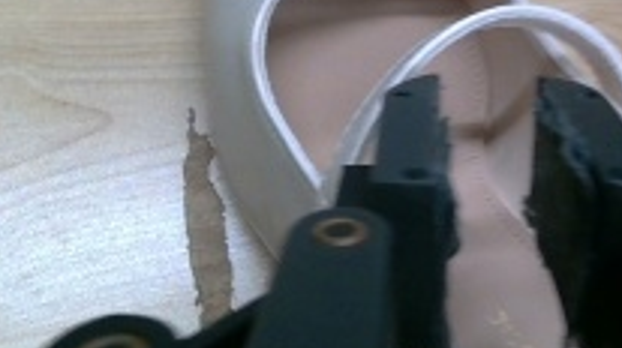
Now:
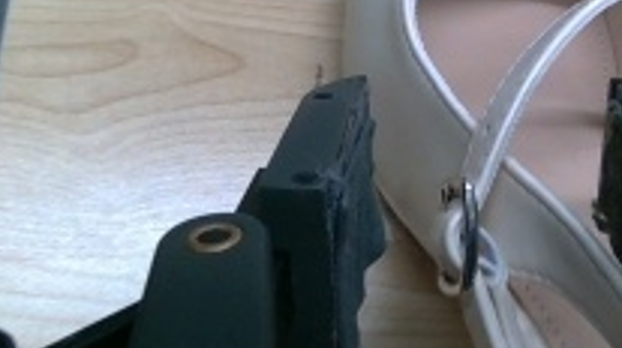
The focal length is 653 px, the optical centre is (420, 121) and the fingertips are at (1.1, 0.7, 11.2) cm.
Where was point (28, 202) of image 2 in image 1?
out of view
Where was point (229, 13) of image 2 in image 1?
[89, 67]
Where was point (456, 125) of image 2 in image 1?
[297, 174]
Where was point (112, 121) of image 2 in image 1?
out of view
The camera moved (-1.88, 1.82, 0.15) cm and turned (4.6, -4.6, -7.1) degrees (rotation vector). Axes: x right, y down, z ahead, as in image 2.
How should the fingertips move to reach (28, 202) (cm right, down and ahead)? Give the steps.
Match in image 1: out of view, so can't triangulate
Depth ≈ 13.9 cm
Right of the camera = (x − centre x) × depth ÷ focal length = (28 − 420) × 13.9 ÷ 653 = -8.3 cm
Down from the camera = (y − centre y) × depth ÷ focal length = (202 − 121) × 13.9 ÷ 653 = 1.7 cm
Offset = (right, down, depth) − fingertips = (-8.3, 1.7, 13.9) − (1.1, 0.7, 11.2) = (-9.4, 1.0, 2.7) cm
Between the fingers? no
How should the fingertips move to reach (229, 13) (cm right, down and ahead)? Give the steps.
Match in image 1: (89, 67)
Lens distortion: small
Without the rotation = (89, 67) rotated by (-4.6, 4.6, 7.1) degrees = (160, 85)
Parallax in y = 85 − 13 = 72 px
Pixels from centre = 85 − 121 = -36 px
Depth = (focal length × move down − pixels from centre × move ahead) ÷ parallax = (653 × 1.82 − (-36) × 0.15) ÷ 72 = (1188.46 − (-5.4)) ÷ 72 = 1193.86 ÷ 72 = 16.6 cm
Right of the camera = (x − centre x) × depth ÷ focal length = (229 − 420) × 16.6 ÷ 653 = -4.9 cm
Down from the camera = (y − centre y) × depth ÷ focal length = (13 − 121) × 16.6 ÷ 653 = -2.7 cm
Offset = (right, down, depth) − fingertips = (-4.9, -2.7, 16.6) − (1.1, 0.7, 11.2) = (-6.0, -3.4, 5.4) cm
Between the fingers? no
